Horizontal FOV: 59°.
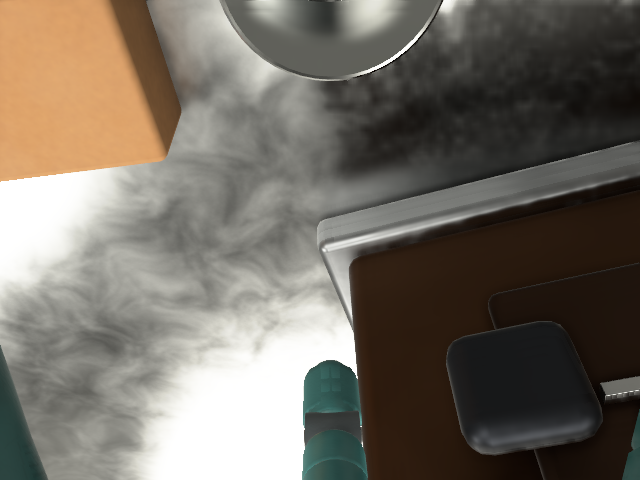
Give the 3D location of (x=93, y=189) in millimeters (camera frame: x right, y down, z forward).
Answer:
(-191, -43, 477)

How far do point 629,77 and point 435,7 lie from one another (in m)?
0.230

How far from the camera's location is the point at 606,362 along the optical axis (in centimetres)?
31.7

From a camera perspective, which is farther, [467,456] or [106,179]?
[106,179]

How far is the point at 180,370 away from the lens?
0.647m

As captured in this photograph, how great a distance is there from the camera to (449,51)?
403 millimetres

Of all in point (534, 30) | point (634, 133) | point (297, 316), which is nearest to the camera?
point (534, 30)

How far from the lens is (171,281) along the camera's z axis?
0.551 m

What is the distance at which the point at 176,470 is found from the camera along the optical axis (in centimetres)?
80.2

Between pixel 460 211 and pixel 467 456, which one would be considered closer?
pixel 467 456

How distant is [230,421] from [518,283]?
0.452m

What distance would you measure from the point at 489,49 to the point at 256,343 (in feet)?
1.246

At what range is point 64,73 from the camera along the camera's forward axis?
1.100ft

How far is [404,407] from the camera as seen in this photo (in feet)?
1.188

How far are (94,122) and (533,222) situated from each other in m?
0.329

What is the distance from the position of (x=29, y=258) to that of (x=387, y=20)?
1.311 ft

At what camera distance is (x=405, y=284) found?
1.438ft

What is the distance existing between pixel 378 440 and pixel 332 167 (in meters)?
0.220

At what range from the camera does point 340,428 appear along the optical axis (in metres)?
0.162

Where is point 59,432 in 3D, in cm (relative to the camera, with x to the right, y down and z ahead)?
(-33.7, 24.9, 73.0)

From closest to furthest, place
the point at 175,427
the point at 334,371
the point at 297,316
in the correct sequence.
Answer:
the point at 334,371 < the point at 297,316 < the point at 175,427

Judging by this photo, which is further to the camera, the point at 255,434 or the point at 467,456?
the point at 255,434

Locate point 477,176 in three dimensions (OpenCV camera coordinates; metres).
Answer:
(0.133, -0.054, 0.476)
